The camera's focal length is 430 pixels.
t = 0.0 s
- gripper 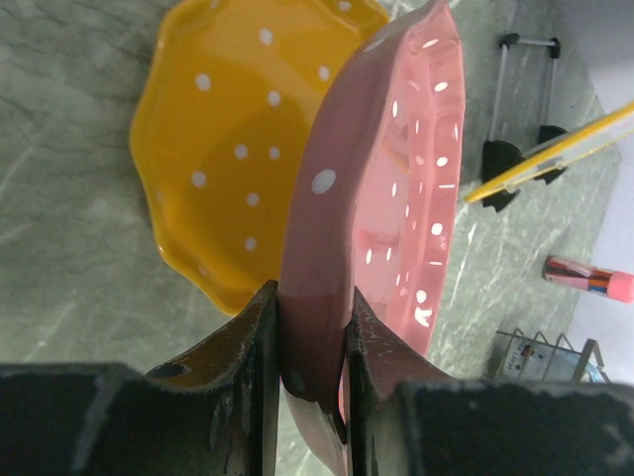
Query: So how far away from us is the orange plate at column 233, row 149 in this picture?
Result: ~222 millimetres
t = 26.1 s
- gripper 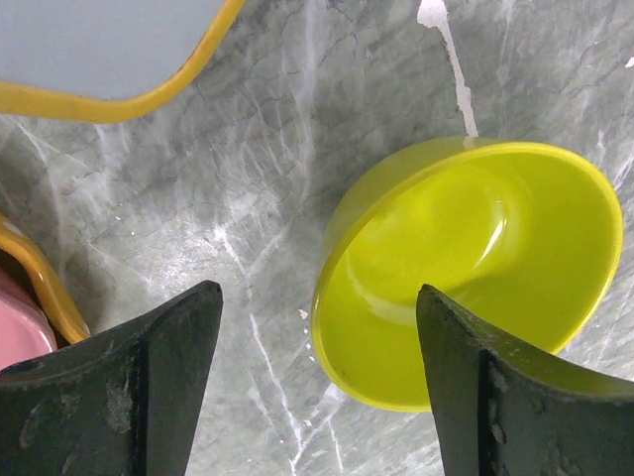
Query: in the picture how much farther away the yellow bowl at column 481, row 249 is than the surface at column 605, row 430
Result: ~142 millimetres
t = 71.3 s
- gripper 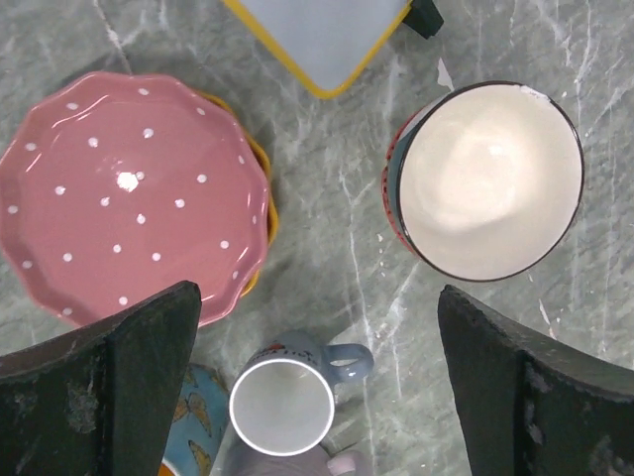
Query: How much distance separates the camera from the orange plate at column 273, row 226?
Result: ~326 millimetres
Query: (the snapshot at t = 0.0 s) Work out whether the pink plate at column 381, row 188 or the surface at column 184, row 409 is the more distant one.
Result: The pink plate at column 381, row 188
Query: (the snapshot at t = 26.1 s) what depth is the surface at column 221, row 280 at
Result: ~182 millimetres
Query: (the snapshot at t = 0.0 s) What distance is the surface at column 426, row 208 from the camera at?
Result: ~246 millimetres
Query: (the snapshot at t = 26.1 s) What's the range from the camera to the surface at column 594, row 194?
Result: ~134 millimetres
